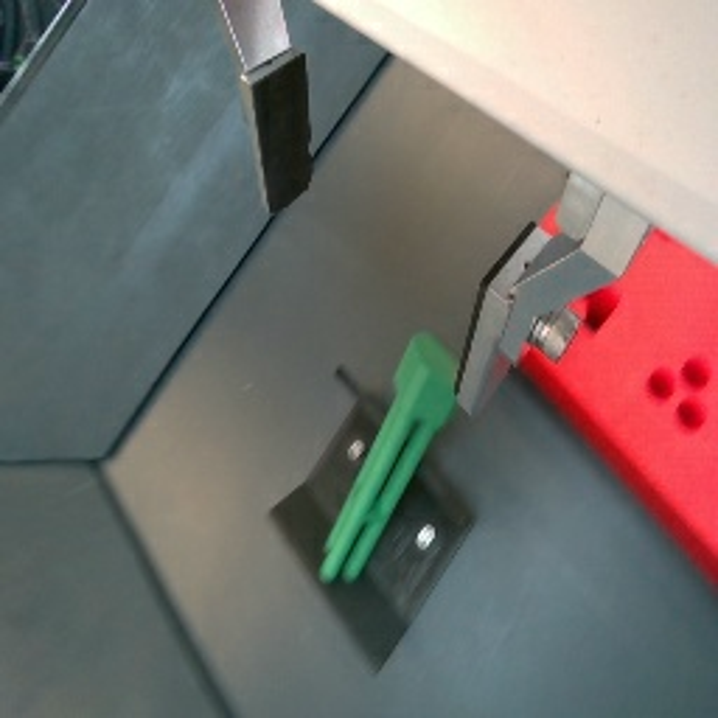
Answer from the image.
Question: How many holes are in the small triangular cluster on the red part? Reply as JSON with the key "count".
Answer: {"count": 3}

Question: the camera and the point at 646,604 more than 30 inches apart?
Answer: no

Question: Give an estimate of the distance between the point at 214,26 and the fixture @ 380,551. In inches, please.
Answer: 14.7 inches

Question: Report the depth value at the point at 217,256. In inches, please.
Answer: 16.9 inches

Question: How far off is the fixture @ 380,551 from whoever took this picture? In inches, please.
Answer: 13.5 inches

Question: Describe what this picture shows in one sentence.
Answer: A robot gripper's two fingers are open above a green plastic piece with two long prongs, which rests over a dark angled bracket beside a red board with holes.

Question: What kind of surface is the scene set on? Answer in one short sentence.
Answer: It is set on a smooth, dark grey surface.

